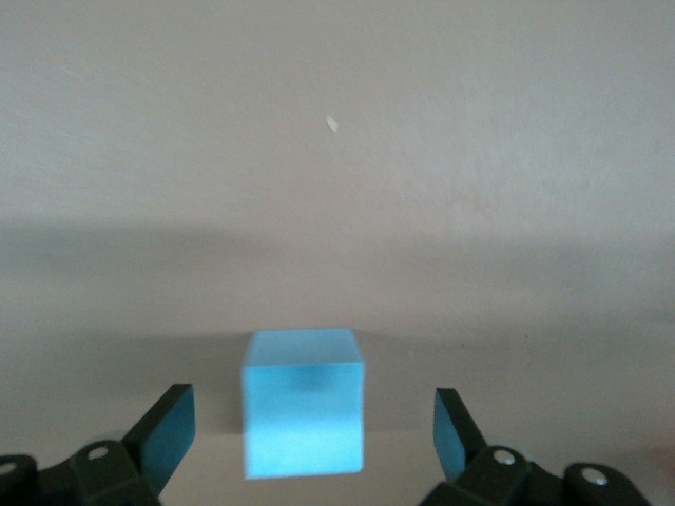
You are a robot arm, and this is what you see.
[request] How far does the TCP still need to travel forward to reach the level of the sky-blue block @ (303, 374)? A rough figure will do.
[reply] 3 centimetres
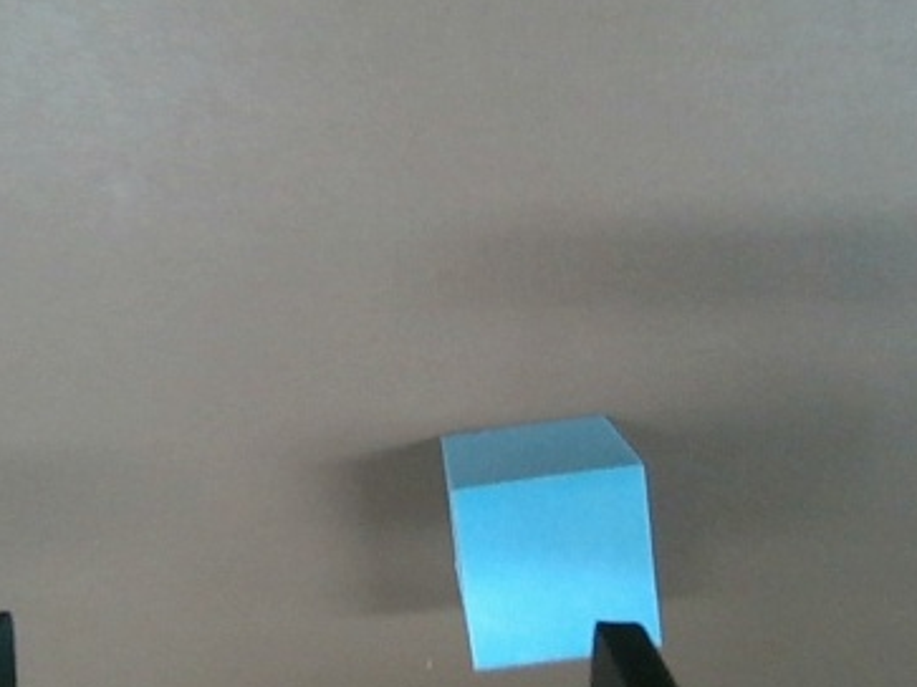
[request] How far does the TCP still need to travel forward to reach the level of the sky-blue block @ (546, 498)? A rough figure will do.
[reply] 14 centimetres
